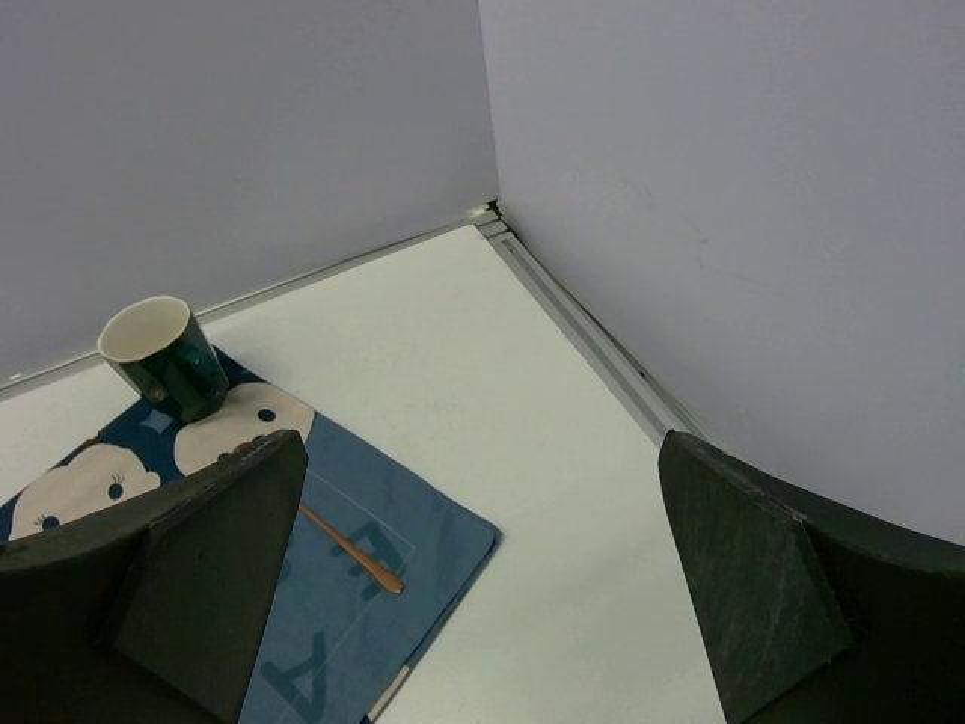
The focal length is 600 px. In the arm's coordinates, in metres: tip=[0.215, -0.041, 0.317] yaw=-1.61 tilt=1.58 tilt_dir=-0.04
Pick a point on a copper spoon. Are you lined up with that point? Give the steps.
Copper spoon: pixel (389, 581)
Going straight down, the gripper lands at: (538, 713)
Error right in the image ≈ -0.110 m
Error up in the image ≈ 0.093 m
Image right, in the arm's axes = (cos(yaw), sin(yaw)) = (cos(-1.61), sin(-1.61)) = (-0.039, -0.999)
Image up, in the arm's axes = (-sin(yaw), cos(yaw)) = (0.999, -0.039)
Move = error right × image right + error up × image up = -0.110 × (-0.039, -0.999) + 0.093 × (0.999, -0.039) = (0.097, 0.106) m
New position = tip + move = (0.215, -0.041) + (0.097, 0.106) = (0.312, 0.065) m
Length of the move = √(0.097² + 0.106²) = 0.144 m
Lined up (within 0.02 m)? 0.144 ≥ 0.02, so no
